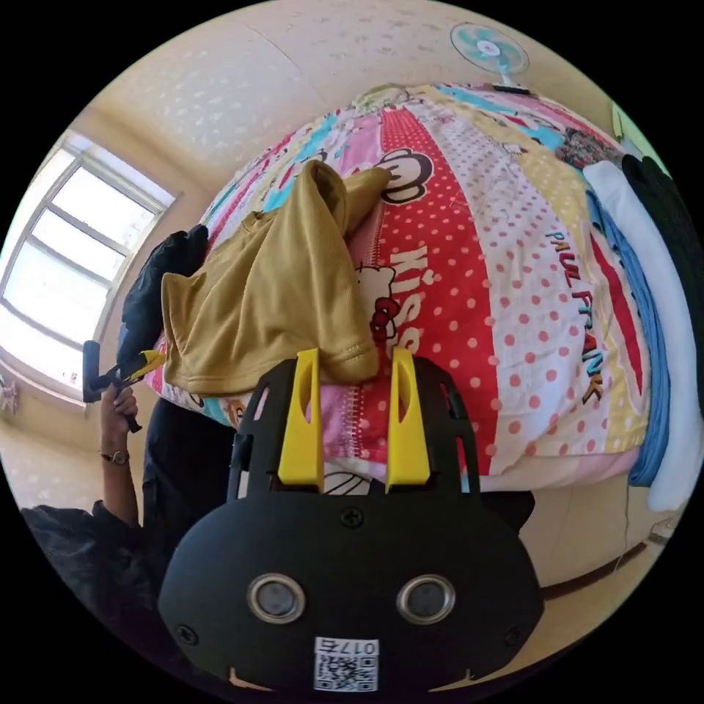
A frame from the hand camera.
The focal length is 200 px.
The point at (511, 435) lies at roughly 109 millimetres from the camera.
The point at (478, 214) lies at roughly 168 millimetres from the camera.
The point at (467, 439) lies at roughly 69 millimetres from the camera.
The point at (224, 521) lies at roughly 39 millimetres from the camera.
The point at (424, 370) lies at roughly 99 millimetres from the camera.
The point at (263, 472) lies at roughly 60 millimetres from the camera.
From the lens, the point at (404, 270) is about 180 millimetres away.
